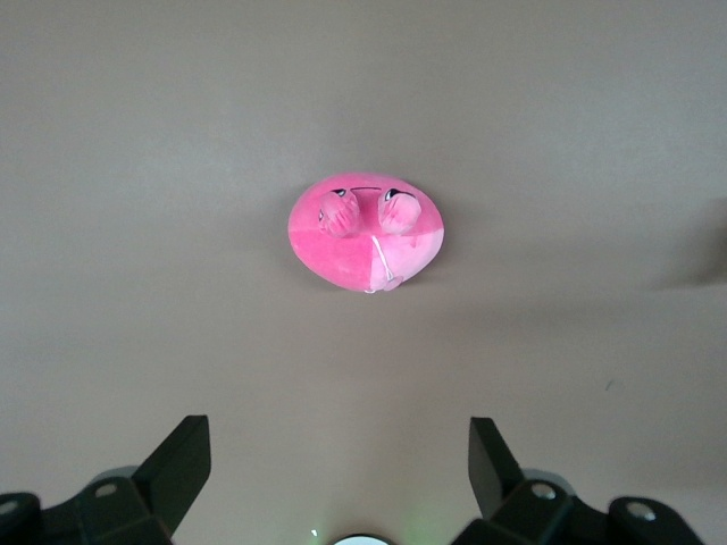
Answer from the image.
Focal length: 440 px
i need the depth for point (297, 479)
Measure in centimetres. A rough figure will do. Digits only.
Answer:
70
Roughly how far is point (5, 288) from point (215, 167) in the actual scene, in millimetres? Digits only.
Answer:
378
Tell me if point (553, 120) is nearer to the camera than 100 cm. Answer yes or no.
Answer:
yes
